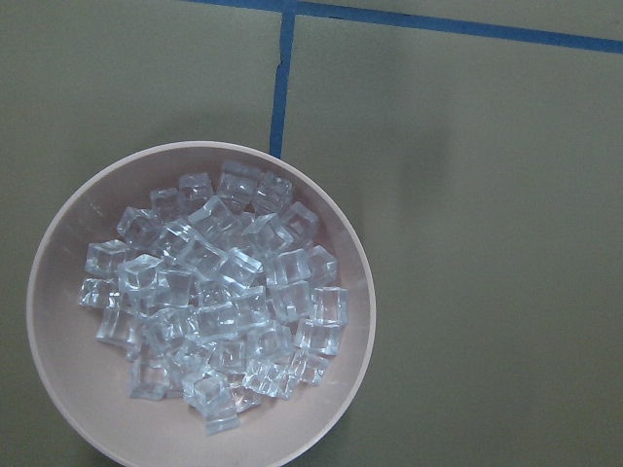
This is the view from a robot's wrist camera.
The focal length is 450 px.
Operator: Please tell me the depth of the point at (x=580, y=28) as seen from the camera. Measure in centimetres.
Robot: Approximately 35.6 cm.
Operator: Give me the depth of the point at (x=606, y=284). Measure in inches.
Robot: Approximately 14.5 in.
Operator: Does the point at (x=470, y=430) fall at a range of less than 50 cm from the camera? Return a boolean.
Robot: True
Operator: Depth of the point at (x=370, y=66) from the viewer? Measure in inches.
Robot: Approximately 13.8 in.
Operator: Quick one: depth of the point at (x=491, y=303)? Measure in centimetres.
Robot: Approximately 36.5 cm.
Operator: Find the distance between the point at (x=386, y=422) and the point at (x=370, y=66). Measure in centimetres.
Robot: Approximately 28.5 cm.
